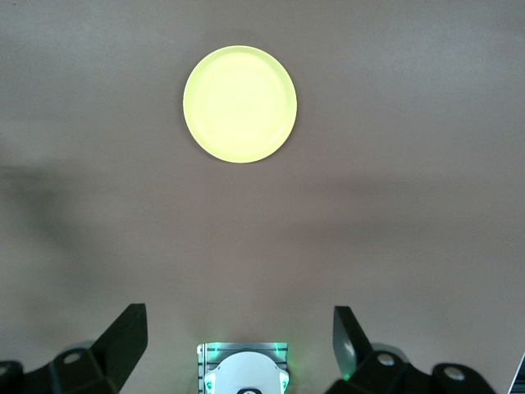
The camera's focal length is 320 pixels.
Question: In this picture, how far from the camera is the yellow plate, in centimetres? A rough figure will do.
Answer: 53cm

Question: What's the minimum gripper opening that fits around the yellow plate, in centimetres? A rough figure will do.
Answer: 18cm

